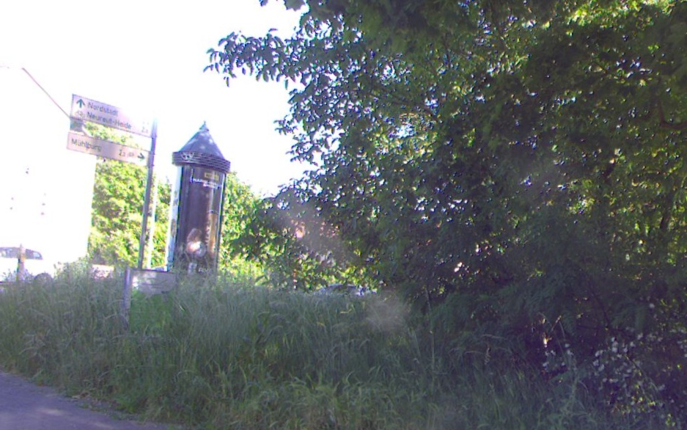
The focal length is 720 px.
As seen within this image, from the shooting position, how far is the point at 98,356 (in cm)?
808

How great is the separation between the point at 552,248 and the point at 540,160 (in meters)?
1.80

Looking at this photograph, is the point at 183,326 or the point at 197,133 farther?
the point at 197,133

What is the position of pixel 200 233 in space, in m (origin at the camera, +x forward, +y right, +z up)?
(22.82, -4.16, -0.60)

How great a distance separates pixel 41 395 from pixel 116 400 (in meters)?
0.93

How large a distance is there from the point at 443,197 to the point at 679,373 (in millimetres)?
3085

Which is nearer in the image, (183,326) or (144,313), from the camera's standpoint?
(183,326)

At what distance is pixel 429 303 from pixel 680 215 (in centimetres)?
749

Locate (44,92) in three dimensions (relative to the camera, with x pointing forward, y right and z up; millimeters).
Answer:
(42711, -15395, 5914)

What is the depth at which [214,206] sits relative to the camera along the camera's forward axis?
23.1m

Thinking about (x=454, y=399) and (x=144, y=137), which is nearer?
(x=454, y=399)

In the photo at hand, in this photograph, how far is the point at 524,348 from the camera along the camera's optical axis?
7625 mm

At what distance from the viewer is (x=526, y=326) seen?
28.7 ft

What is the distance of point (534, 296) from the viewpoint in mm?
7658

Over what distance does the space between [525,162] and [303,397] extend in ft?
9.89

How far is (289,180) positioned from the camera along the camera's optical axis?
38.3 ft

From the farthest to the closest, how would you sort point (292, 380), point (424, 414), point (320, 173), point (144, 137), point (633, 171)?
point (320, 173), point (144, 137), point (633, 171), point (292, 380), point (424, 414)

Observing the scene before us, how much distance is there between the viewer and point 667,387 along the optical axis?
675 cm

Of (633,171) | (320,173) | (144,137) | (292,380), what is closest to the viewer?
(292,380)

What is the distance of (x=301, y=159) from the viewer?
1138cm

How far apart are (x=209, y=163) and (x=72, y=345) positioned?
14.8 metres

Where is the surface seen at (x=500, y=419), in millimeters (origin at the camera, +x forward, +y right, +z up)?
(5608, 1257, -1578)

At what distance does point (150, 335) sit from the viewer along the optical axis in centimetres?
883
